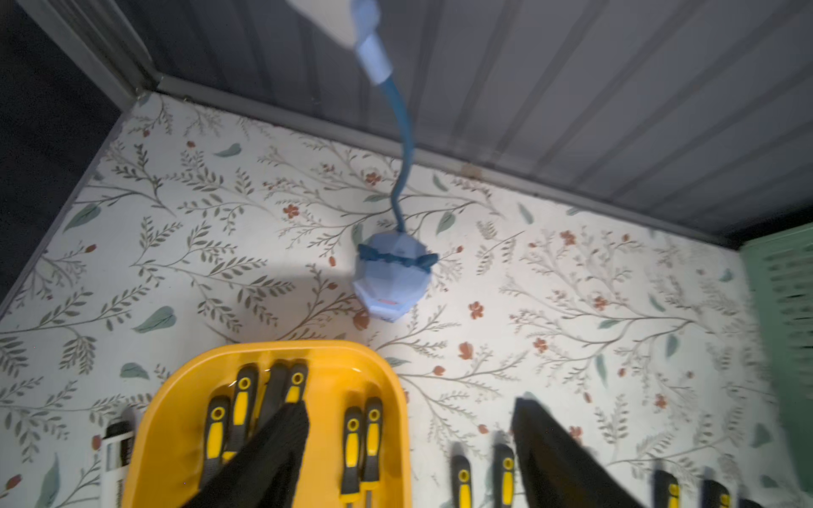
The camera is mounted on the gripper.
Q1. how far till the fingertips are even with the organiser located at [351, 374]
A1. 11.9 cm

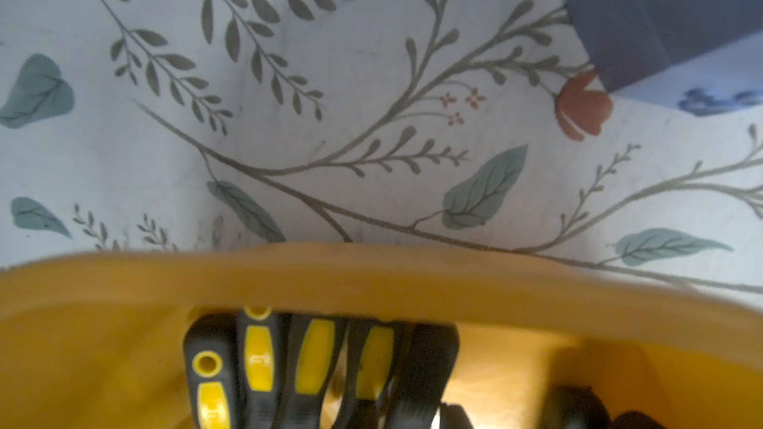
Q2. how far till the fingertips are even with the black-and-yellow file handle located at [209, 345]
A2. 0.9 cm

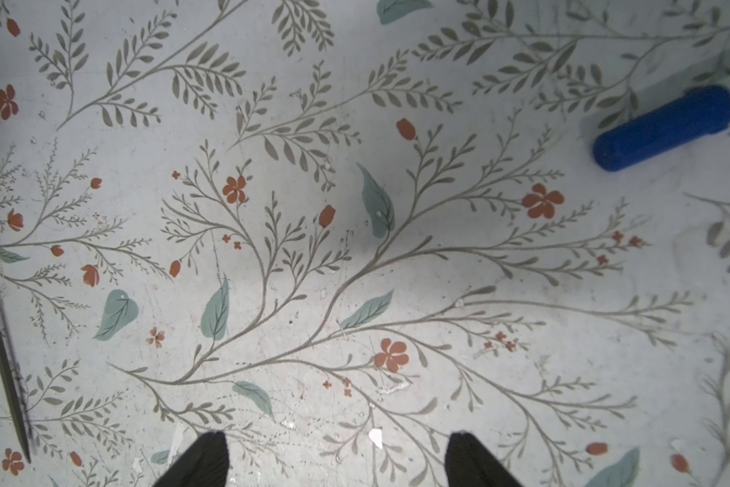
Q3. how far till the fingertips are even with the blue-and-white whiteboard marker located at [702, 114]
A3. 6.4 cm

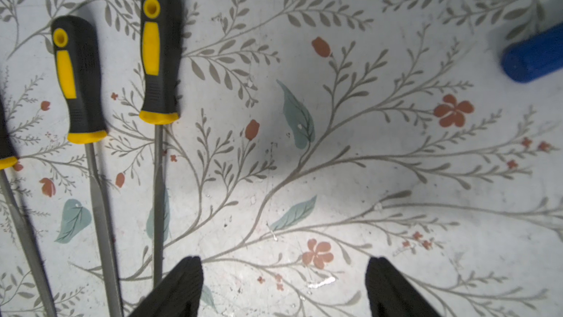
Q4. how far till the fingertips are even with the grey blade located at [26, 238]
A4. 4.9 cm

